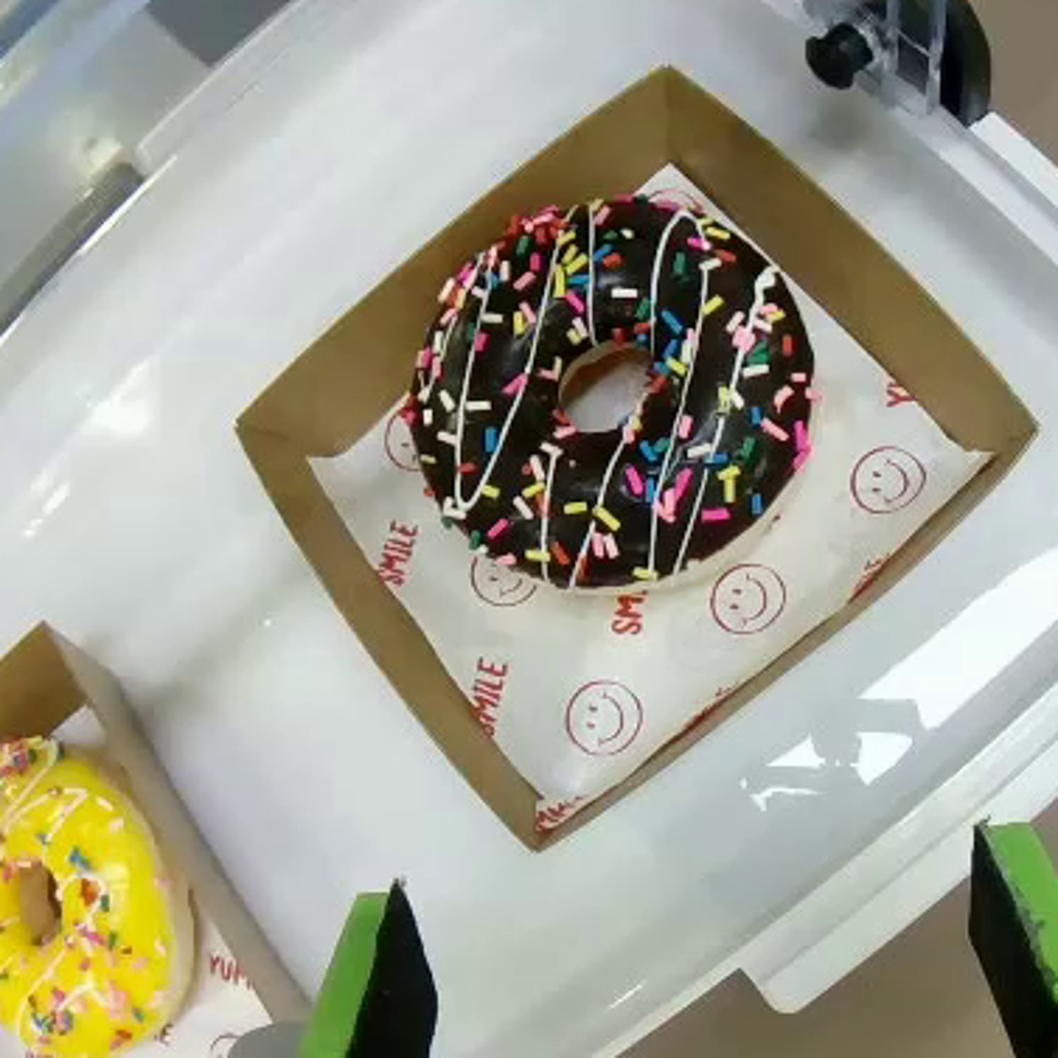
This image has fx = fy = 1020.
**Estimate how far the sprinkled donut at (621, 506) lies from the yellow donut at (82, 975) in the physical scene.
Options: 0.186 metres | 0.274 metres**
0.186 metres

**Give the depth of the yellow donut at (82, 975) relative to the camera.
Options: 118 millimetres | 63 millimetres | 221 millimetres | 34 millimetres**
221 millimetres

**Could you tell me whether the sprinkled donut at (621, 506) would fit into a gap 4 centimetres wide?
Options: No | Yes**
No

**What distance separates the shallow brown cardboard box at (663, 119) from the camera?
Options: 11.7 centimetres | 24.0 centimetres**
24.0 centimetres

